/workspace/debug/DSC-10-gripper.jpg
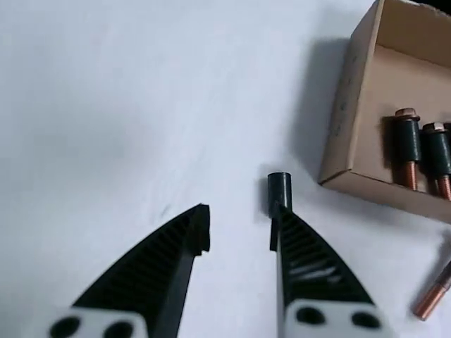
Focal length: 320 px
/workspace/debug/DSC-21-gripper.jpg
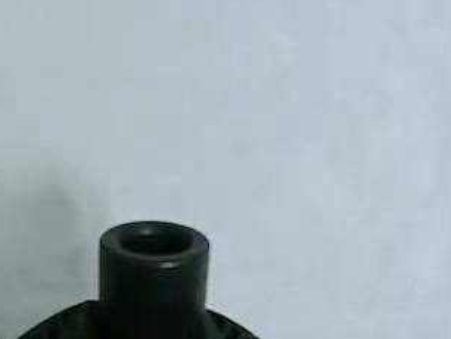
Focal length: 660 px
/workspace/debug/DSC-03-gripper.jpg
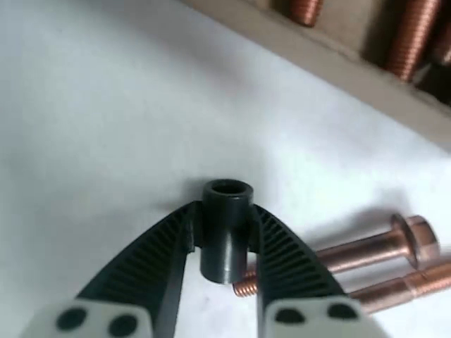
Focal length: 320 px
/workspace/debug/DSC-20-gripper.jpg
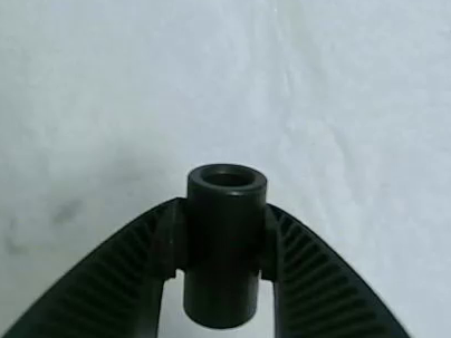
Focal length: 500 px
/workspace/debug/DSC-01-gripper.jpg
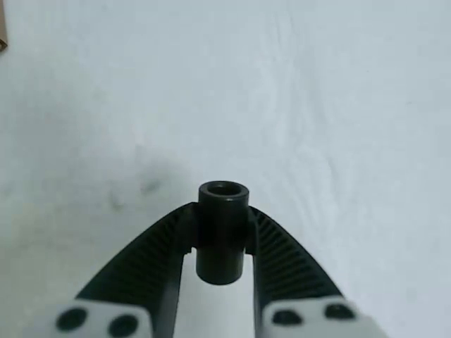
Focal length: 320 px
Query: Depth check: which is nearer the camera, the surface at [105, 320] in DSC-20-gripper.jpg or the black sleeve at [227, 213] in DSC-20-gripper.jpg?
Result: I'd say the surface at [105, 320] in DSC-20-gripper.jpg.
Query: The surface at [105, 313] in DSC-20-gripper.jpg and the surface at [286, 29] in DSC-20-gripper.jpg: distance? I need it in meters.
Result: Approximately 0.128 m.
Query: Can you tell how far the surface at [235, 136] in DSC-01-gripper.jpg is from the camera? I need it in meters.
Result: Roughly 0.182 m.
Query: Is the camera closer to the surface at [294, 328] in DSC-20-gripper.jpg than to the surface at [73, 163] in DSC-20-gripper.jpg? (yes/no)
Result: Yes
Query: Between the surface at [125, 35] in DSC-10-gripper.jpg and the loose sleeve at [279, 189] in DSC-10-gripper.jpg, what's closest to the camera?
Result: It's the loose sleeve at [279, 189] in DSC-10-gripper.jpg.
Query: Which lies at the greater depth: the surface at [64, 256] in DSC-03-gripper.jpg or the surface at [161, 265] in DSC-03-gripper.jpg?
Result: The farther one is the surface at [64, 256] in DSC-03-gripper.jpg.
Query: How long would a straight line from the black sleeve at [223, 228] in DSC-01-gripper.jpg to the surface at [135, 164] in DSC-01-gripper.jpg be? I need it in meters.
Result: About 0.082 m.
